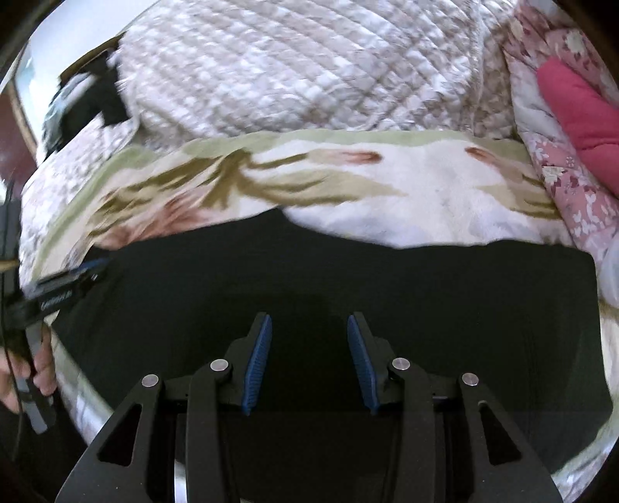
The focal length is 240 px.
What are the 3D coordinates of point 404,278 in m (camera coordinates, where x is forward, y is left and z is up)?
(0.155, -0.066, -0.013)

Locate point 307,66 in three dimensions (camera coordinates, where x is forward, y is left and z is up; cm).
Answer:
(31.5, 0.0, 33.6)

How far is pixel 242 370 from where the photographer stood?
0.077 m

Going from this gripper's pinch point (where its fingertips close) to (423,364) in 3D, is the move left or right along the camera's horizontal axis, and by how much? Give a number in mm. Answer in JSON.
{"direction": "right", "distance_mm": 65}

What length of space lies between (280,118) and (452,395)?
46.2cm

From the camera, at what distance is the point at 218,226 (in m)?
0.223

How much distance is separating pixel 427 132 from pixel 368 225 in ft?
0.793

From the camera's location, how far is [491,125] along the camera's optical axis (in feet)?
0.968

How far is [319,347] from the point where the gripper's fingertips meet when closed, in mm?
20

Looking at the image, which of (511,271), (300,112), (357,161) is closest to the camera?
(511,271)

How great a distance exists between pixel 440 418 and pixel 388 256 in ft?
0.418

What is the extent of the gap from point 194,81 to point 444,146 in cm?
49.9

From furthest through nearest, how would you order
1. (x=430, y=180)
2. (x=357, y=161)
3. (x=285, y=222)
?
(x=357, y=161) > (x=430, y=180) > (x=285, y=222)

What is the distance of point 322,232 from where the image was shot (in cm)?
19.7

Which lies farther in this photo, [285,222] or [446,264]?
[285,222]

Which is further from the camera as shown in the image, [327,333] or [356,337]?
[327,333]

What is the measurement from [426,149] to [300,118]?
0.762ft

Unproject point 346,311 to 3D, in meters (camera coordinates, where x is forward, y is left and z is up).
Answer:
(0.149, -0.025, -0.033)

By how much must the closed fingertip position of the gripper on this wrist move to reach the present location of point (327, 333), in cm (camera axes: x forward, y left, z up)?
(1.3, -1.1, -0.9)

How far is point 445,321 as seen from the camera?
126mm

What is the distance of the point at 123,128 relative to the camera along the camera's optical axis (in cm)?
42.1

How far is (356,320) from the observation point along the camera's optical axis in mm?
110

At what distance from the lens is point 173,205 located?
0.292m

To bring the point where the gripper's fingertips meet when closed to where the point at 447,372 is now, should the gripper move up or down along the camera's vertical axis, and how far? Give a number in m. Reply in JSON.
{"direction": "down", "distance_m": 0.028}

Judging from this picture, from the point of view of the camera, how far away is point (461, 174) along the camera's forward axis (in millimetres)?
217

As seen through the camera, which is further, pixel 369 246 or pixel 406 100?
pixel 406 100

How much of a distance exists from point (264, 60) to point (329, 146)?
9.52 inches
